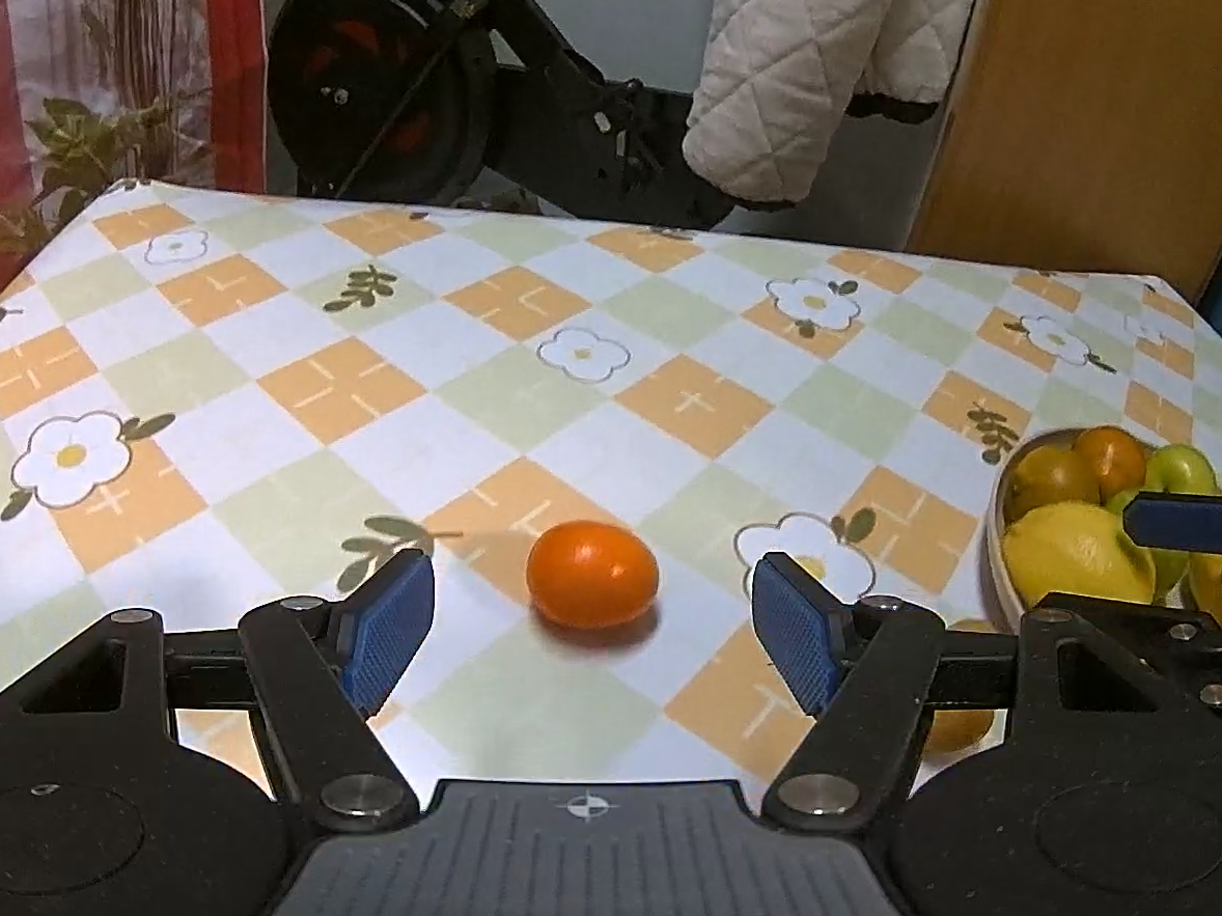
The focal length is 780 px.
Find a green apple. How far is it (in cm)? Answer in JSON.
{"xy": [1181, 466], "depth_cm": 28.3}
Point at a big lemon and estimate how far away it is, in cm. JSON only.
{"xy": [1072, 545], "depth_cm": 23.2}
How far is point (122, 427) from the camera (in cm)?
28.2
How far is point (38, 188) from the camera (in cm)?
67.5
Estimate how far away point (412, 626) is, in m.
0.128
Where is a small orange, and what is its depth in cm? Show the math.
Pixel: (593, 573)
Edge pixels: (526, 575), (657, 575)
Apparent size = 657 - 526 = 131 px
Physical size ≈ 4.1 cm
Depth = focal length · physical size / apparent size = 780 · 4.1 / 131 = 24.4 cm
